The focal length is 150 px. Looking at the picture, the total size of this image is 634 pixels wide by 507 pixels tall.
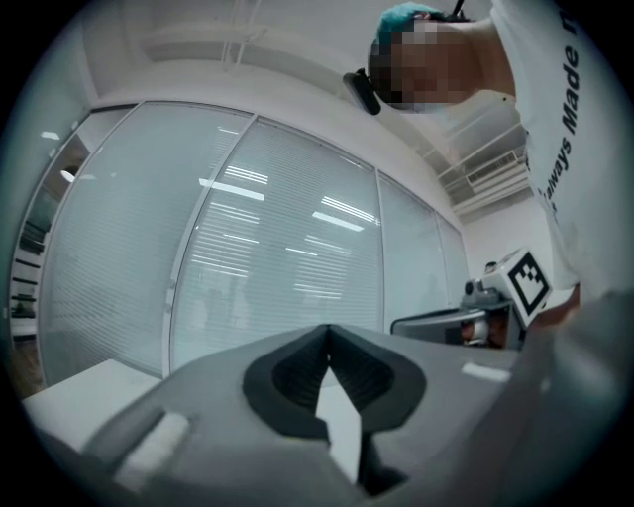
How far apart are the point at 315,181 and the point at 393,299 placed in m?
1.135

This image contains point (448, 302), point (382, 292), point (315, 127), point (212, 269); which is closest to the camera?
point (212, 269)

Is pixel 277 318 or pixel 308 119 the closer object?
pixel 277 318

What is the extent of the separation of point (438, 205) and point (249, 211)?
2866 millimetres

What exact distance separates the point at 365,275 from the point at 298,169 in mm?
942

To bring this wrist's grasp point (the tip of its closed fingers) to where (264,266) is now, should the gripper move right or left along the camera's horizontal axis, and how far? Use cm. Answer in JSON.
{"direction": "left", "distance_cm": 29.9}

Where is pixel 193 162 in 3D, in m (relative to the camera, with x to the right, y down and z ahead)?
(-0.814, -0.589, 0.709)

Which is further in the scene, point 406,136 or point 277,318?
point 406,136

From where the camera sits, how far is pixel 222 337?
23.24 inches

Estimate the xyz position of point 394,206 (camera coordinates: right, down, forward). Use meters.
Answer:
(0.806, -0.503, 1.461)

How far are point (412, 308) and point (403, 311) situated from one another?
146 millimetres

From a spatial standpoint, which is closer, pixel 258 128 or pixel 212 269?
pixel 212 269

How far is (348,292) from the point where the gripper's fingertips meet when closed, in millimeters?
890

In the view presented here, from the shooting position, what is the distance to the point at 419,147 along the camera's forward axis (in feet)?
7.302

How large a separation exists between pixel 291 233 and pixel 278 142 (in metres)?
0.832

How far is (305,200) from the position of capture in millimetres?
1001

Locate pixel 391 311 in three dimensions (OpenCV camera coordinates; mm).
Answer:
(583, 468, 1090)

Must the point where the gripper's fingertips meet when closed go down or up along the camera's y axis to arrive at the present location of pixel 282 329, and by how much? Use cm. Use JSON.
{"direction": "down", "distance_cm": 34.5}

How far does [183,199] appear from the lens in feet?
2.127

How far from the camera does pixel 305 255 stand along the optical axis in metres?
0.895

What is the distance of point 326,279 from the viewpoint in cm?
91.3

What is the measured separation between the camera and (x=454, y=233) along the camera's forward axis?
219.4cm

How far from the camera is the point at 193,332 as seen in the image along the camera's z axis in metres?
0.538

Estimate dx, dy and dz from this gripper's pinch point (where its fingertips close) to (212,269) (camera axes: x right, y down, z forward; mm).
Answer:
(-541, 29, 543)

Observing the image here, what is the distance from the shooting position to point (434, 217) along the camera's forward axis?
1890 millimetres

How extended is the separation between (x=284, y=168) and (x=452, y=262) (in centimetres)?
256.3

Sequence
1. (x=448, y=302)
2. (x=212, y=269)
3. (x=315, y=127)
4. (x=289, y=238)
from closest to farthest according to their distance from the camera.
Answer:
(x=212, y=269)
(x=289, y=238)
(x=315, y=127)
(x=448, y=302)
